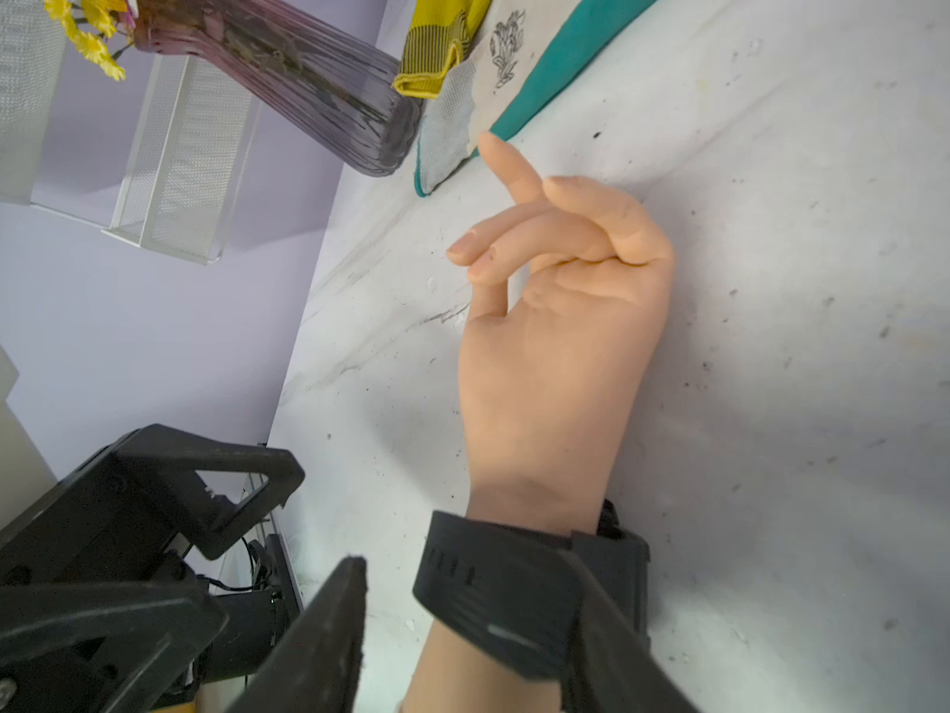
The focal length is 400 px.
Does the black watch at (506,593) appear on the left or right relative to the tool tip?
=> right
